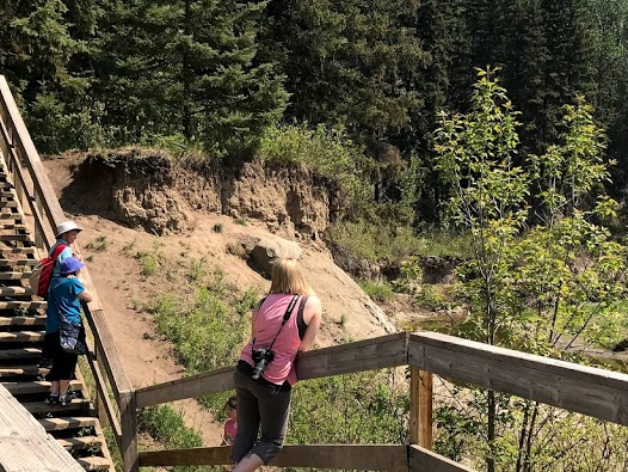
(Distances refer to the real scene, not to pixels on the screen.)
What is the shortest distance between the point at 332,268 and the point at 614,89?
44.9 metres

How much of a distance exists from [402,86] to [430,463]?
1861 inches

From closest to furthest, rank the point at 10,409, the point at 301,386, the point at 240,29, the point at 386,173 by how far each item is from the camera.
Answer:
the point at 10,409 < the point at 301,386 < the point at 240,29 < the point at 386,173

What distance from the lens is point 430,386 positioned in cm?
483

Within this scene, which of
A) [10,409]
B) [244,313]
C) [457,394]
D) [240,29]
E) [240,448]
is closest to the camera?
[10,409]

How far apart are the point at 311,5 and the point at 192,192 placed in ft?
35.3

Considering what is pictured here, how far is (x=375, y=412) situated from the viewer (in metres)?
11.8

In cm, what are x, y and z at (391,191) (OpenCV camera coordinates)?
(372, -212, 4740)

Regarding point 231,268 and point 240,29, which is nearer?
point 231,268

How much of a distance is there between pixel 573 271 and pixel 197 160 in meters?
16.5

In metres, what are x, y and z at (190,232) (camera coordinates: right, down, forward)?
(-2.92, -0.08, 23.42)

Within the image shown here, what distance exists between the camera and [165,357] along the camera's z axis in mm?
17673

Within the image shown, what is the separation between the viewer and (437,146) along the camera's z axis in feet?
31.5

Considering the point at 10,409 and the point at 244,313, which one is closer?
the point at 10,409

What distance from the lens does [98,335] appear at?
9904mm

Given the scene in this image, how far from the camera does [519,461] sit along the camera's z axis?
6.88 m

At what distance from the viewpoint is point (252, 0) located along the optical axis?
107ft

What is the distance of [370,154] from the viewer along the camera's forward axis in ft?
140

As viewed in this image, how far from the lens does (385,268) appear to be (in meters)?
33.3

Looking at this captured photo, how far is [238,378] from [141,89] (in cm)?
1997

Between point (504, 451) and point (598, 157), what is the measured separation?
4.33 metres

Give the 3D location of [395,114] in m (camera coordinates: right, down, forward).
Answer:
(3.13, -4.63, 37.61)

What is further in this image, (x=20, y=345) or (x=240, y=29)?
(x=240, y=29)
